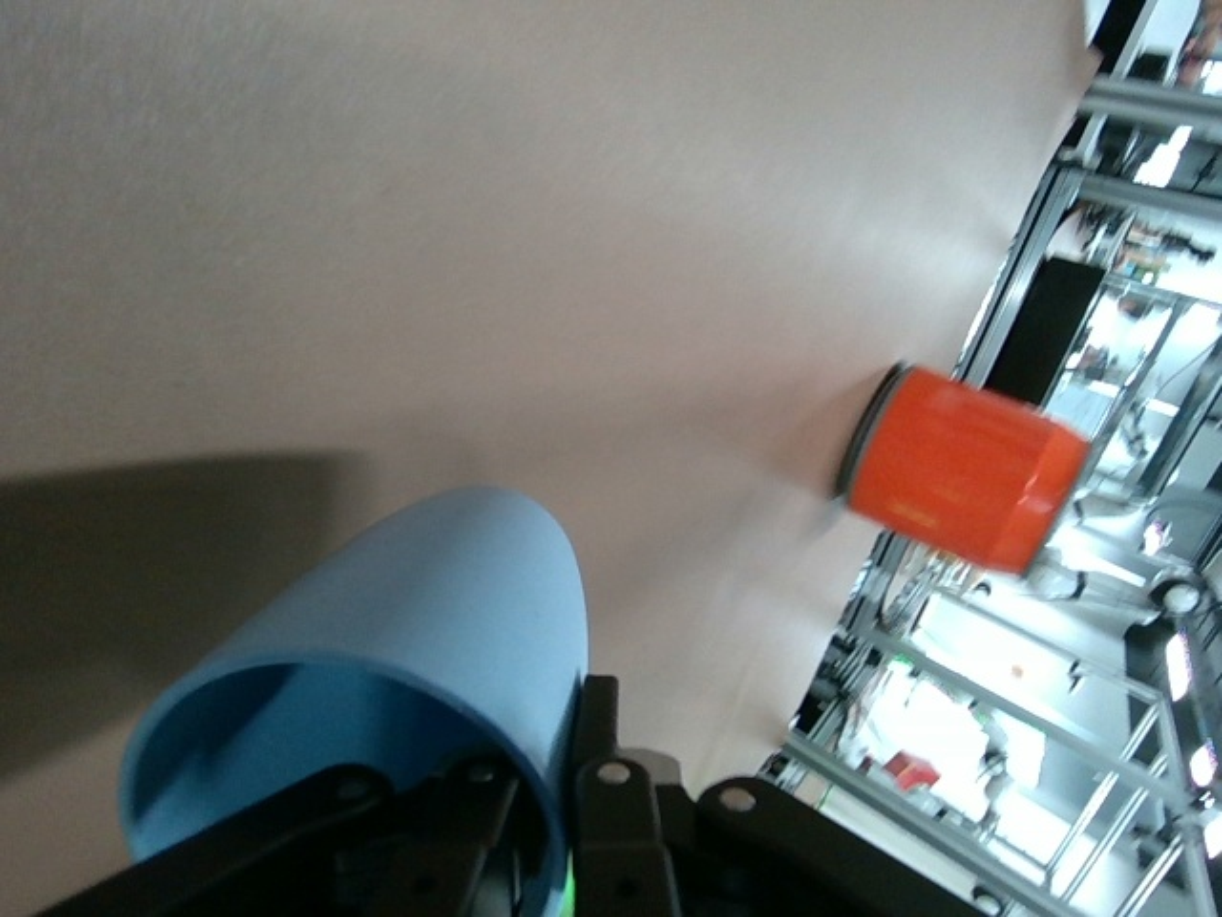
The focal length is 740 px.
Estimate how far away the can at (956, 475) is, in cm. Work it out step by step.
Real size: about 16.7 cm
Edge pixels: (928, 544), (992, 393)
Apparent size = sqrt((992 - 928)^2 + (544 - 393)^2) = 164 px
Distance from the camera = focal length * real size / apparent size = 740 * 16.7 / 164 = 75.4 cm
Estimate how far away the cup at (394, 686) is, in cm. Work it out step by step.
Real size: about 6.2 cm
Edge pixels: (205, 659), (573, 712)
Apparent size = sqrt((573 - 205)^2 + (712 - 659)^2) = 372 px
Distance from the camera = focal length * real size / apparent size = 740 * 6.2 / 372 = 12.3 cm
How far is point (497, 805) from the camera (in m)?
0.109
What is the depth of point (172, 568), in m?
0.182
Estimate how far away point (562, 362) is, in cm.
28.3
